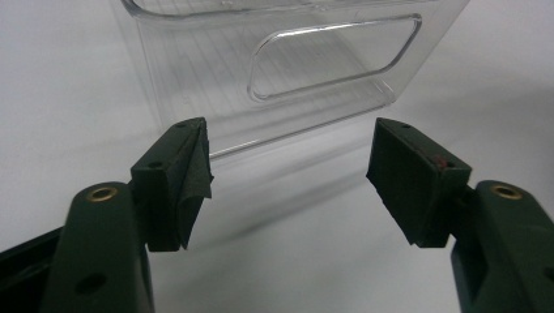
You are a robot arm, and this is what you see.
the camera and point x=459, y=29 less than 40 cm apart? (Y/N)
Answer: Y
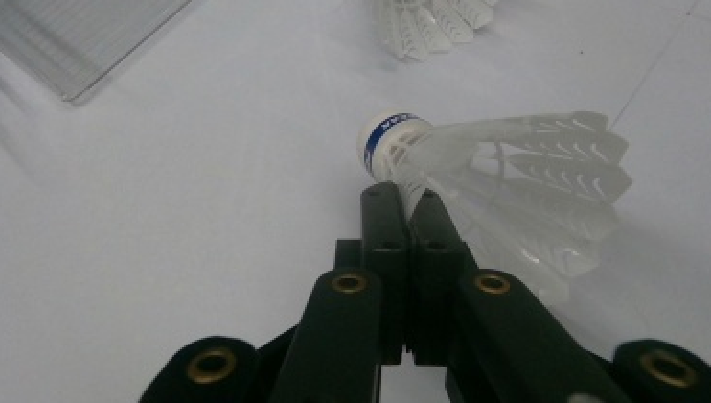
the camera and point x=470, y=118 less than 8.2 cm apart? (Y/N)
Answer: N
